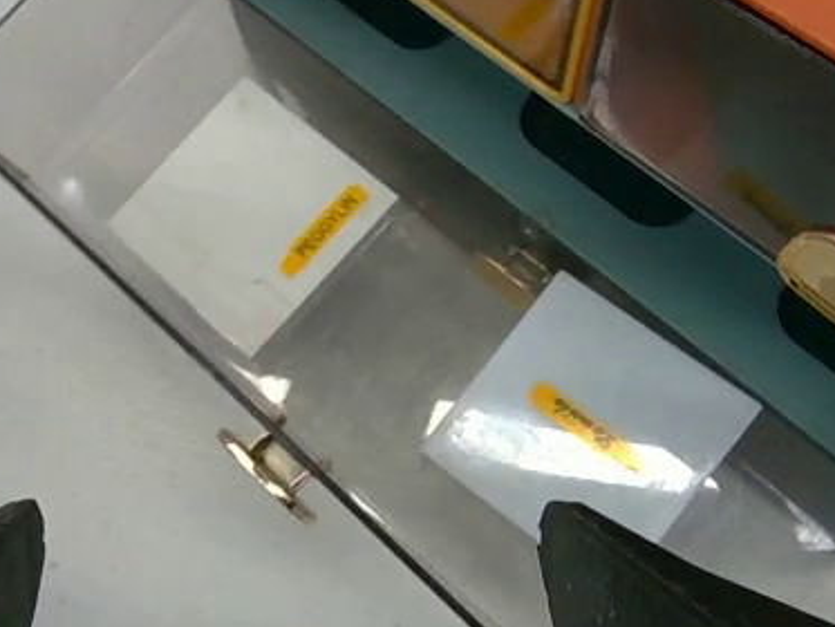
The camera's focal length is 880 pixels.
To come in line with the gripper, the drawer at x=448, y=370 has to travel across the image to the left.
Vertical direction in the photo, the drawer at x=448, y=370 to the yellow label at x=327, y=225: up.
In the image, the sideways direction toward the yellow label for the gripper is right.
